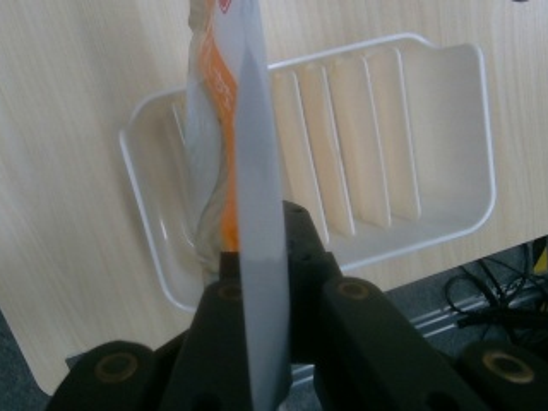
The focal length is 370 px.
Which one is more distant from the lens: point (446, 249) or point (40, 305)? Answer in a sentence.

Point (446, 249) is farther.

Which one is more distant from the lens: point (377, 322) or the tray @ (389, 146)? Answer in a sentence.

The tray @ (389, 146) is farther.

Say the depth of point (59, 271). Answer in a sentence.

It's about 11.9 in away.

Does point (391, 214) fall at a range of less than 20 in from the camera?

Yes

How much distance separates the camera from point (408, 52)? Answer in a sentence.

I'd say 11.1 in.

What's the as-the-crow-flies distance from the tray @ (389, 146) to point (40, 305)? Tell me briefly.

Somewhere around 12.5 in.

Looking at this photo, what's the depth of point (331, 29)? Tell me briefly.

12.4 in.

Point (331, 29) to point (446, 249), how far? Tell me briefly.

About 9.4 in.

